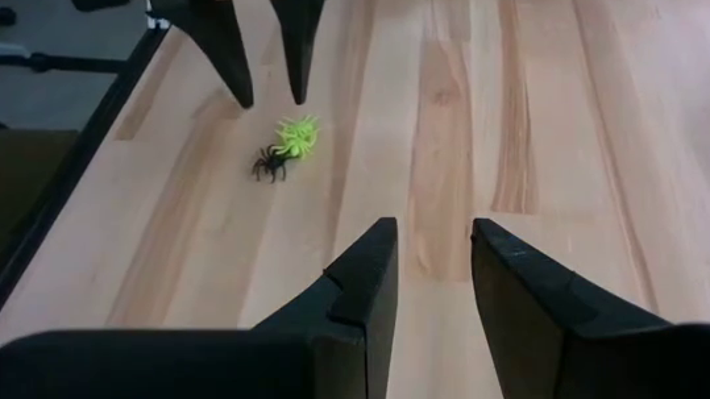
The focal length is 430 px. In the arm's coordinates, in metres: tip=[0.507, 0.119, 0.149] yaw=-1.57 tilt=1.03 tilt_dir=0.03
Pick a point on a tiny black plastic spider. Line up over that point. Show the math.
Tiny black plastic spider: pixel (272, 159)
Where the gripper would land: (435, 376)
Error right in the picture ≈ -0.110 m
Error up in the picture ≈ 0.139 m
Picture right, in the arm's axes = (cos(yaw), sin(yaw)) = (cos(-1.57), sin(-1.57)) = (0.001, -1.000)
Picture up, in the arm's axes = (-sin(yaw), cos(yaw)) = (1.000, 0.001)
Move = error right · picture right + error up · picture up = -0.110 · (0.001, -1.000) + 0.139 · (1.000, 0.001) = (0.139, 0.110) m
New position = tip + move = (0.507, 0.119) + (0.139, 0.110) = (0.646, 0.229) m
Distance to move = √(0.139² + 0.110²) = 0.177 m
Already lined up (within 0.02 m)? 0.177 ≥ 0.02, so no
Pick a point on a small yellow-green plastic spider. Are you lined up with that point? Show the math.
Small yellow-green plastic spider: pixel (298, 132)
Where the gripper would land: (435, 376)
Error right in the picture ≈ -0.094 m
Error up in the picture ≈ 0.164 m
Picture right, in the arm's axes = (cos(yaw), sin(yaw)) = (cos(-1.57), sin(-1.57)) = (0.001, -1.000)
Picture up, in the arm's axes = (-sin(yaw), cos(yaw)) = (1.000, 0.001)
Move = error right · picture right + error up · picture up = -0.094 · (0.001, -1.000) + 0.164 · (1.000, 0.001) = (0.164, 0.094) m
New position = tip + move = (0.507, 0.119) + (0.164, 0.094) = (0.671, 0.213) m
Distance to move = √(0.164² + 0.094²) = 0.189 m
Lined up (within 0.02 m)? 0.189 ≥ 0.02, so no
